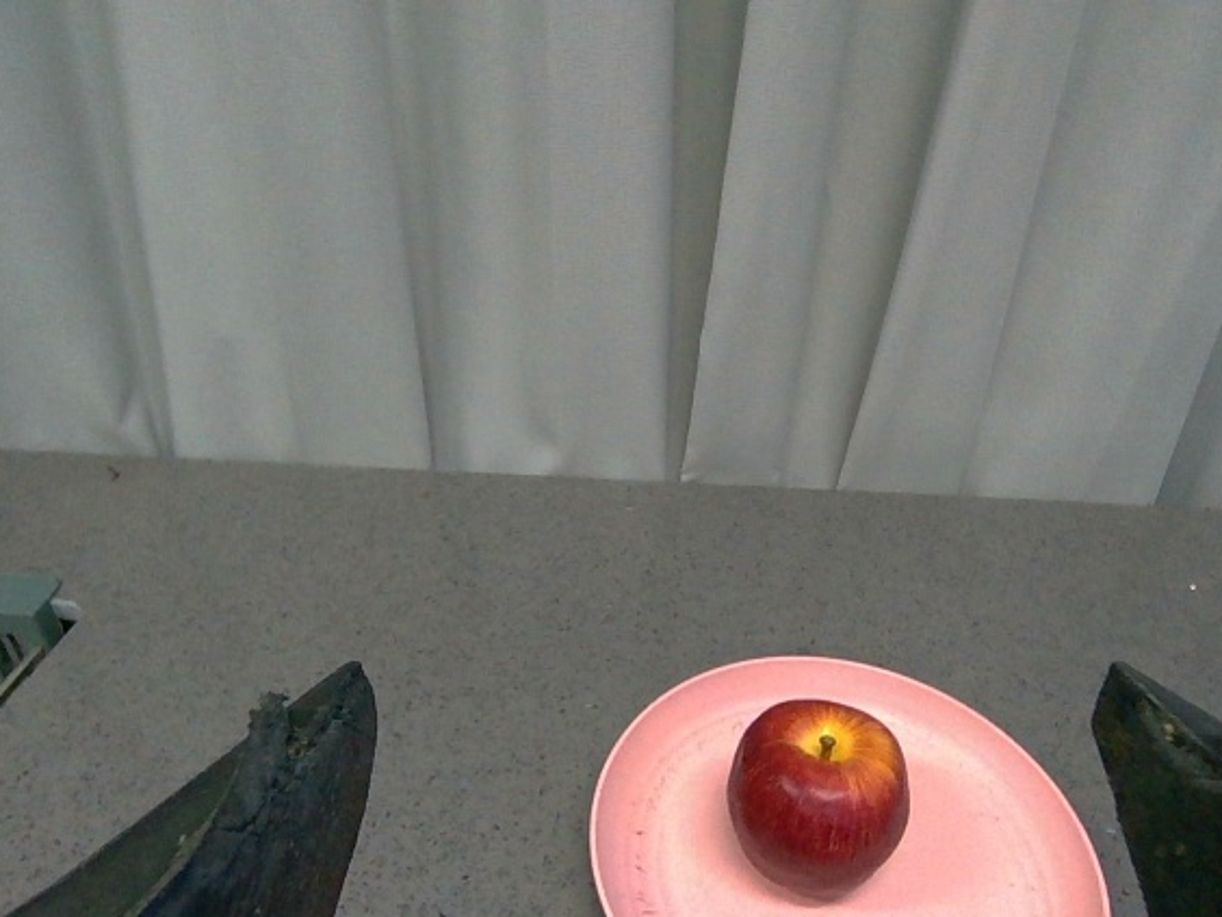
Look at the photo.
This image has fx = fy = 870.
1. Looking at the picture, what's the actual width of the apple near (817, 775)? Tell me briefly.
76 millimeters or so.
